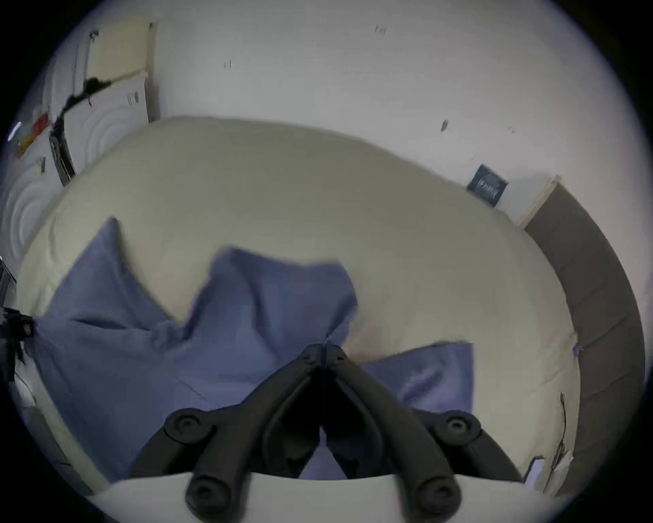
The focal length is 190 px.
the surface at [237, 185] range from camera (cm) = 31.4
front-most of the surface at [358, 190], the surface at [186, 192] = surface at [186, 192]
depth to the surface at [438, 371] (cm) = 17.0
nearer to lens (the surface at [421, 398] / the surface at [442, 244]) = surface at [421, 398]
depth to the surface at [194, 216] (cm) = 24.8
